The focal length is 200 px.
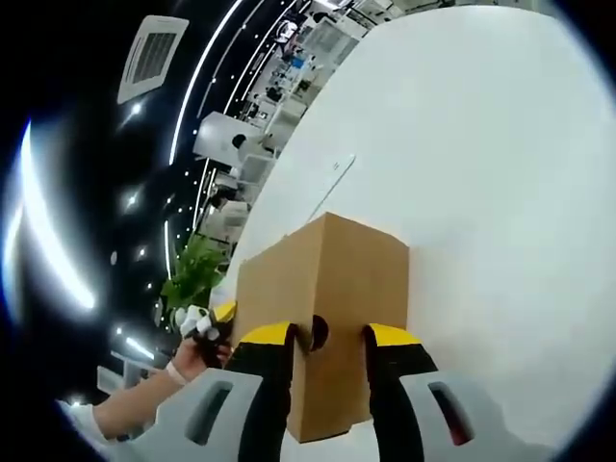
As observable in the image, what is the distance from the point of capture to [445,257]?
0.463 feet

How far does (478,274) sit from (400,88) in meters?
0.294

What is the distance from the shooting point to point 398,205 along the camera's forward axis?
202mm

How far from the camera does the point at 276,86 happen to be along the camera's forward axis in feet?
14.426

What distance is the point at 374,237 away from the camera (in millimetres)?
145

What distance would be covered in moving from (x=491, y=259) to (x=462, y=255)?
26 mm

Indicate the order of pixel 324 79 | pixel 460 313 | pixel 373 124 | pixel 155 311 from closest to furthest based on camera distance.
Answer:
1. pixel 460 313
2. pixel 373 124
3. pixel 324 79
4. pixel 155 311

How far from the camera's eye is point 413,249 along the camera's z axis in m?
0.172

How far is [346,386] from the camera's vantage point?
0.096 metres

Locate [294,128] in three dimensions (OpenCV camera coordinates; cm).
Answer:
(-43.0, -166.0, 284.7)

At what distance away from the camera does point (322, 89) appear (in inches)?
25.91

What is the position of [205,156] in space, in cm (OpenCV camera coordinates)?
(-329.6, -221.4, 475.9)

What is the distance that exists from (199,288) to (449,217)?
2.413ft

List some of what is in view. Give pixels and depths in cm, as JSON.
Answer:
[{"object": "white table", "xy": [481, 164], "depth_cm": 12.4}, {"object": "brown shoe box", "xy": [332, 289], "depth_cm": 11.0}]

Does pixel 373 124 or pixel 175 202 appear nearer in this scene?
pixel 373 124

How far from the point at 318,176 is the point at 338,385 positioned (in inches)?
14.89

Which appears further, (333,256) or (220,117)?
(220,117)

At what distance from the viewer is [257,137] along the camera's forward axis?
2591 millimetres
